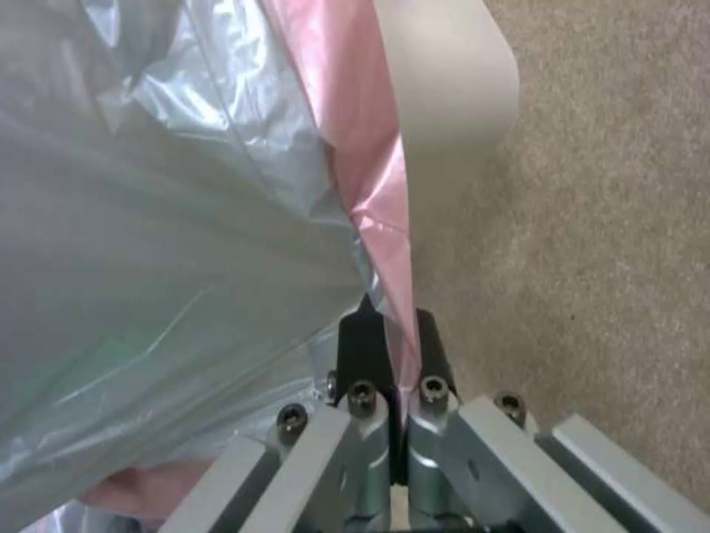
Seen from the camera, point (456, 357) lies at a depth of 0.387 metres.
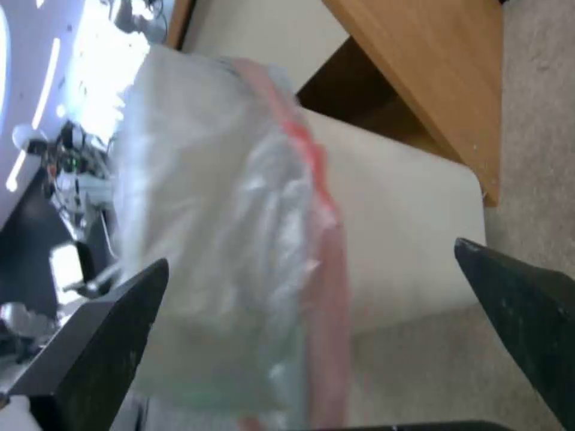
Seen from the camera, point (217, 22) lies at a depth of 0.339 metres.
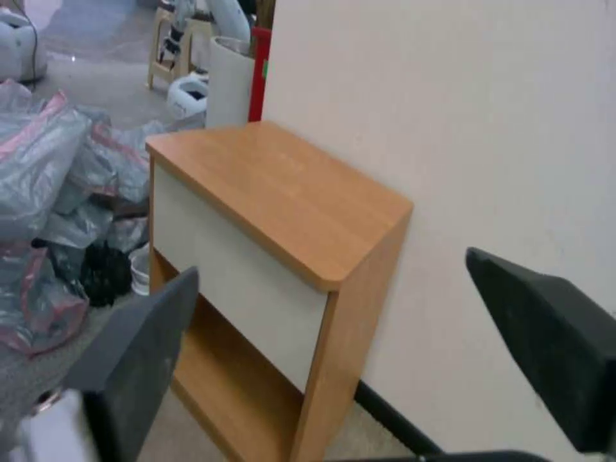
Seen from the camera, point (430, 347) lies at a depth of 0.658 metres.
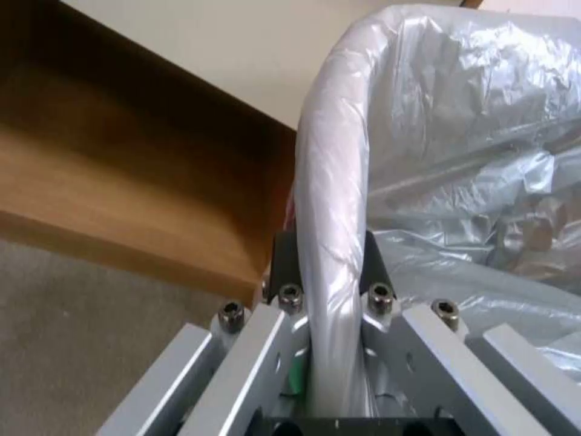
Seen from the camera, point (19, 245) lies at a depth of 0.371 metres.
